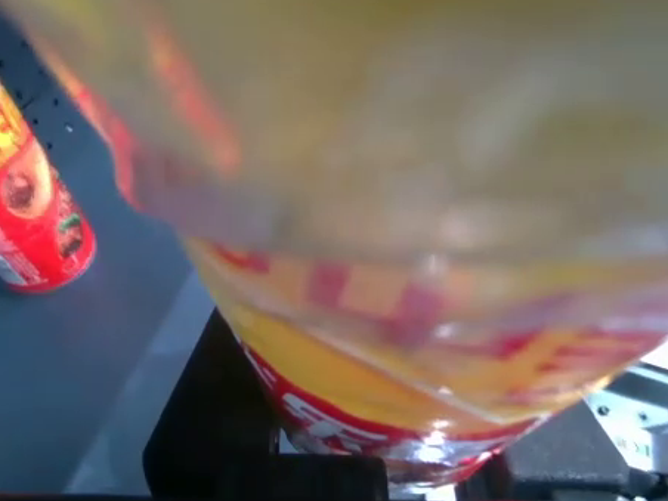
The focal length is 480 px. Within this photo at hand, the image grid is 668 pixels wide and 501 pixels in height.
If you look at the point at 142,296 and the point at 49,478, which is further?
the point at 142,296

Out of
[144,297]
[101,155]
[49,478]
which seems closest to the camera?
[49,478]

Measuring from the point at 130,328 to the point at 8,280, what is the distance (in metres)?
0.088

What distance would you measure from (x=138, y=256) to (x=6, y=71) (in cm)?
16.3

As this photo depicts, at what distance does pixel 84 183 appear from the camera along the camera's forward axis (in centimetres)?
39.6

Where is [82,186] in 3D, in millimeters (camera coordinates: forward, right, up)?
(395, -209, 53)

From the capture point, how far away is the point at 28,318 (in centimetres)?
31.3

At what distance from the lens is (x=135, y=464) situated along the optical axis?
26.6 cm

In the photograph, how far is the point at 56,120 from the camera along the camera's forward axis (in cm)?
39.9

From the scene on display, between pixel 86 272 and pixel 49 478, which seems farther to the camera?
pixel 86 272

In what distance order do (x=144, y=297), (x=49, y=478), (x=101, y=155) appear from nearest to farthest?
1. (x=49, y=478)
2. (x=144, y=297)
3. (x=101, y=155)

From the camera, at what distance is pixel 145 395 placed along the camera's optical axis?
0.289 meters

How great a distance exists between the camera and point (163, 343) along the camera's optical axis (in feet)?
1.019

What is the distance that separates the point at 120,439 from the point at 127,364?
0.046 m

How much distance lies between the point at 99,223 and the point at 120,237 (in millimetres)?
24

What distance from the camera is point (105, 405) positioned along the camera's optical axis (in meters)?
0.284

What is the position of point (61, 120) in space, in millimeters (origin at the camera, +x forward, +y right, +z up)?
(405, -233, 111)

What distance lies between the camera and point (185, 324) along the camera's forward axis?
0.321 metres

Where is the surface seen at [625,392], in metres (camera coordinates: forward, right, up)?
(0.456, 0.269, -0.131)

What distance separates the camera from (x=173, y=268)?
13.84 inches

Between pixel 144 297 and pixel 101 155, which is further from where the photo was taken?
pixel 101 155

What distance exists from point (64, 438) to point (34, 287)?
10.6cm

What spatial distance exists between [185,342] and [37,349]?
0.305 ft
